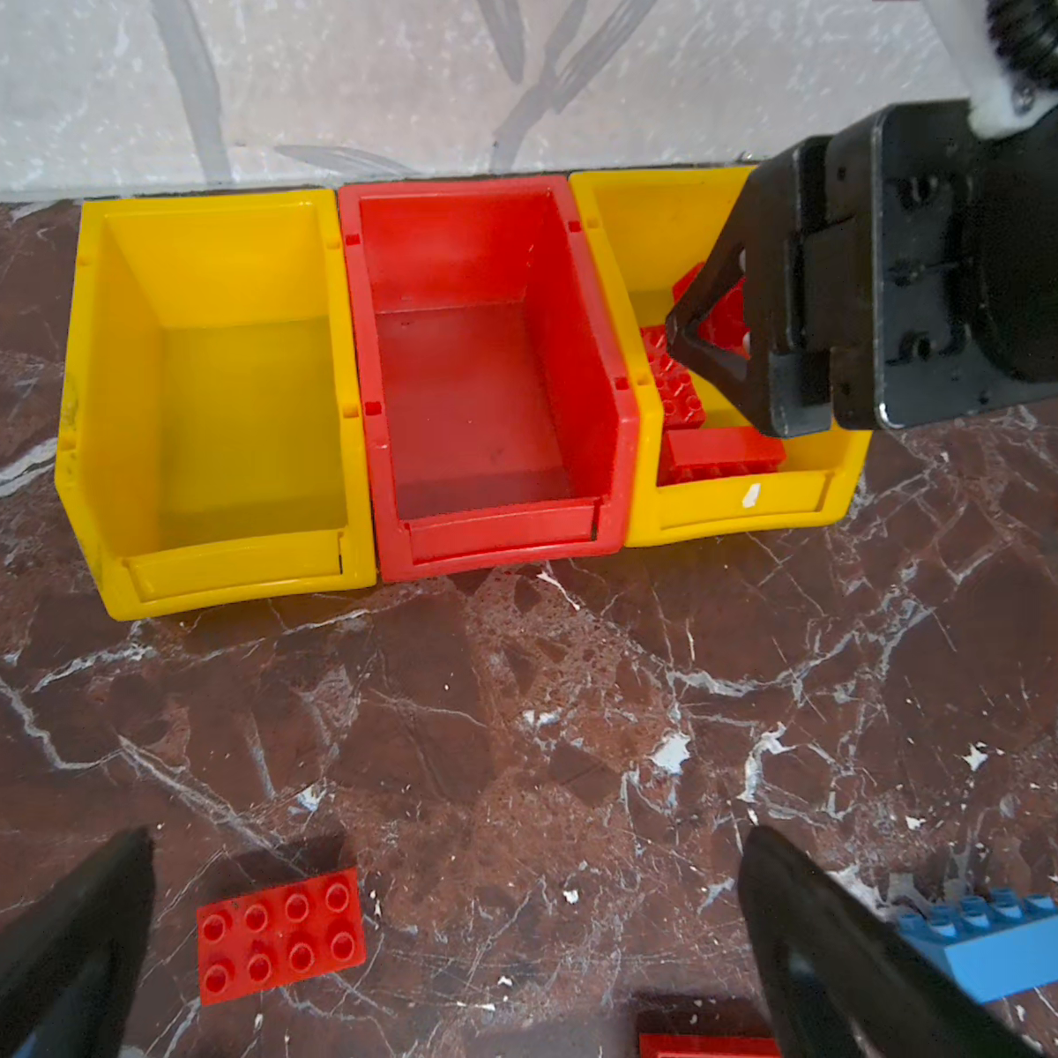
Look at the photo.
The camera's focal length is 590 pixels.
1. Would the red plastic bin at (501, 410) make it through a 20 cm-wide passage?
yep
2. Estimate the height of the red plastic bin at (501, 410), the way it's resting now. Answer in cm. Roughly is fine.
The red plastic bin at (501, 410) stands 8 cm high.
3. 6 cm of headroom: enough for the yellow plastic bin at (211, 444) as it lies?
nope
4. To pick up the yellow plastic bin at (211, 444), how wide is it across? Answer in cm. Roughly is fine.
The physical width of the yellow plastic bin at (211, 444) comes out to 12 cm.
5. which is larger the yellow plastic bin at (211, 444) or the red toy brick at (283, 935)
In reality, between the yellow plastic bin at (211, 444) and the red toy brick at (283, 935), the bigger object is the yellow plastic bin.
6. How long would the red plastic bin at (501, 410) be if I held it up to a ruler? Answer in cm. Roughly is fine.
From one end to the other, the red plastic bin at (501, 410) is roughly 18 cm.
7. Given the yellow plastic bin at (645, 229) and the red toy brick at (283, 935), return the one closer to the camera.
Depth-wise, of the yellow plastic bin at (645, 229) and the red toy brick at (283, 935), the nearer is the red toy brick.
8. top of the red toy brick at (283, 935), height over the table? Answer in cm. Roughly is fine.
The top of the red toy brick at (283, 935) is 2 cm above the table.
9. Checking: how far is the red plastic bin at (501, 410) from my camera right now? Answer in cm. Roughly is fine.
The red plastic bin at (501, 410) appears at a camera distance of 35 cm.
